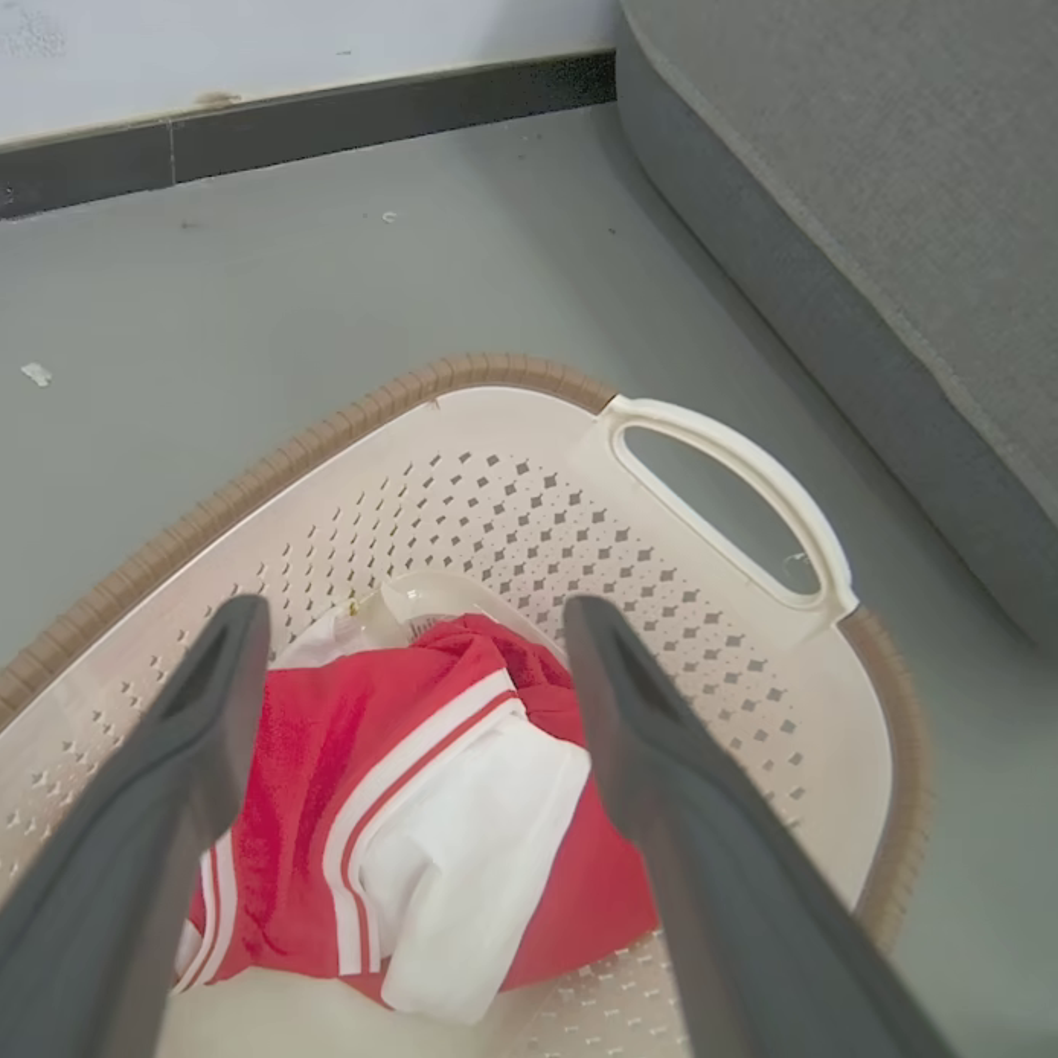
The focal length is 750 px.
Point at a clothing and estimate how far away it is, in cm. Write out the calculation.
Location: (423, 871)
Endpoints: (334, 662), (435, 1016)
Apparent span = √((435 - 334)² + (1016 - 662)²) = 368 px
True span ≈ 13.4 cm
Depth = focal length · true span / apparent span = 750 · 13.4 / 368 = 27.3 cm
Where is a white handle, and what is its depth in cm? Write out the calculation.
Location: (816, 604)
Endpoints: (624, 397), (856, 604)
Apparent span = √((856 - 624)² + (604 - 397)²) = 311 px
True span ≈ 10.5 cm
Depth = focal length · true span / apparent span = 750 · 10.5 / 311 = 25.3 cm
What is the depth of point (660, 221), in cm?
56.4
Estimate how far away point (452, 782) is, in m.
0.262
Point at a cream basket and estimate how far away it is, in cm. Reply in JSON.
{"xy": [476, 477], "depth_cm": 31.2}
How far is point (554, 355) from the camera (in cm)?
47.5
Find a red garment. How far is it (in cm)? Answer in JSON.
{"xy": [375, 718], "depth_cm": 26.7}
